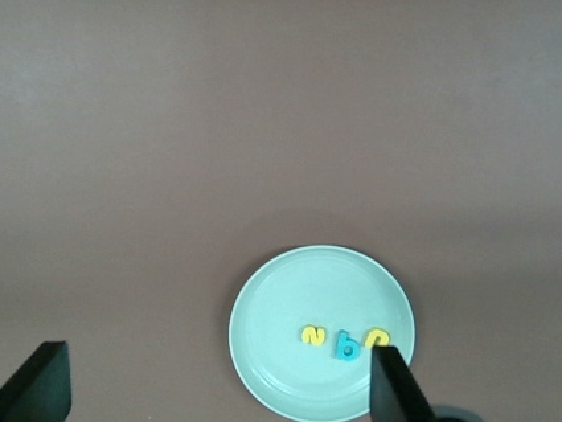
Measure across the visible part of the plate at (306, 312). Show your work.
True span ≈ 19.7 cm
Edge pixels: (260, 402), (377, 263)
Apparent span = √((377 - 260)² + (402 - 263)²) = 182 px
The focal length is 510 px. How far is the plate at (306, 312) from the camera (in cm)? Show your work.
Depth = focal length · true span / apparent span = 510 · 19.7 / 182 = 55.2 cm
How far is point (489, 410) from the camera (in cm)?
57.1
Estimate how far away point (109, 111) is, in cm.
55.6
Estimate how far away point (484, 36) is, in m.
0.540
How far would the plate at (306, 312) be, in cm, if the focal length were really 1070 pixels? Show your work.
Depth = focal length · true span / apparent span = 1070 · 19.7 / 182 = 115.8 cm
